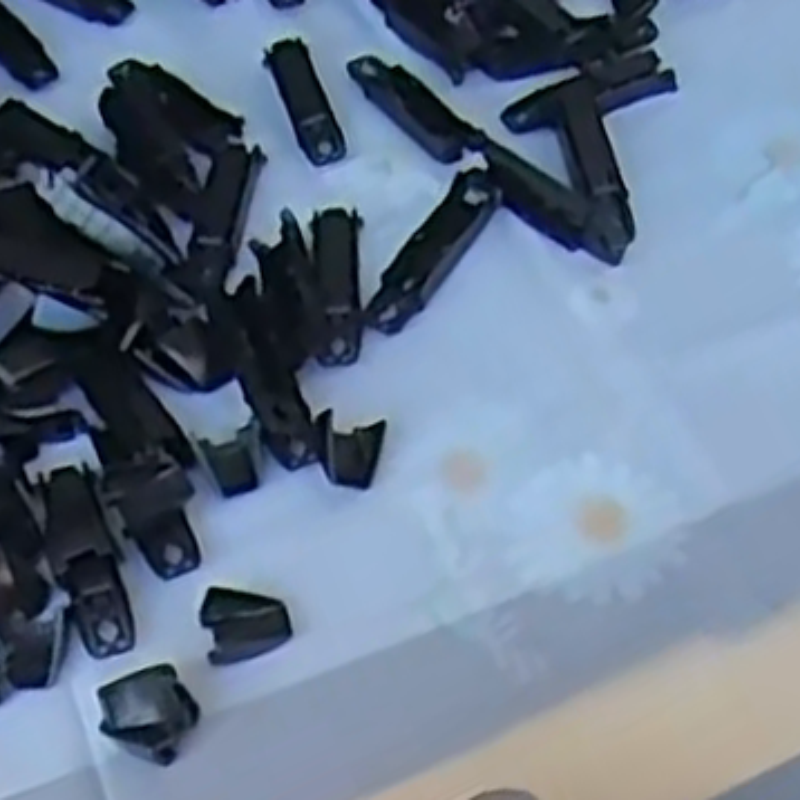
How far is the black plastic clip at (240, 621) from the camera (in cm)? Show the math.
Endpoints: (200, 623), (291, 623)
Physical span: about 2.5 cm
Apparent span = 291 - 200 = 91 px
Focal length: about 1470 px
Distance from the camera = focal length * physical span / apparent span = 1470 * 2.5 / 91 = 40.4 cm
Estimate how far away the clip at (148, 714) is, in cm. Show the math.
Endpoints: (101, 714), (200, 714)
Physical span: about 2.5 cm
Apparent span = 200 - 101 = 99 px
Distance from the camera = focal length * physical span / apparent span = 1470 * 2.5 / 99 = 37.1 cm
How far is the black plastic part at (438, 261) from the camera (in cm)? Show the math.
Endpoints: (489, 177), (374, 329)
Physical span: about 6.3 cm
Apparent span = sqrt((489 - 374)^2 + (329 - 177)^2) = 191 px
Distance from the camera = focal length * physical span / apparent span = 1470 * 6.3 / 191 = 48.5 cm
